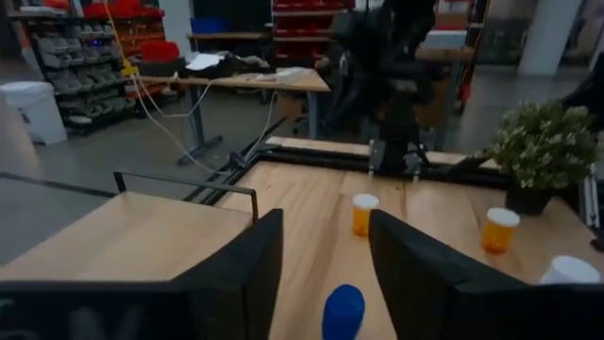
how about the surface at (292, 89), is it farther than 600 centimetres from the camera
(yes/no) No
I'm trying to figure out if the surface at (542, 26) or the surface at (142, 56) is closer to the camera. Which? The surface at (142, 56)
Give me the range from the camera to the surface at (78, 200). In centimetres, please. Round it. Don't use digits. Two hundred twenty-eight centimetres
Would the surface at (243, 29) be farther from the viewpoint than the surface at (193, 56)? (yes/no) Yes
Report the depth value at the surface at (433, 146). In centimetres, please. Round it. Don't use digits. Two hundred eighty-five centimetres
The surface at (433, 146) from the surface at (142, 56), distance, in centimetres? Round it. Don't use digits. Two hundred eighty-two centimetres
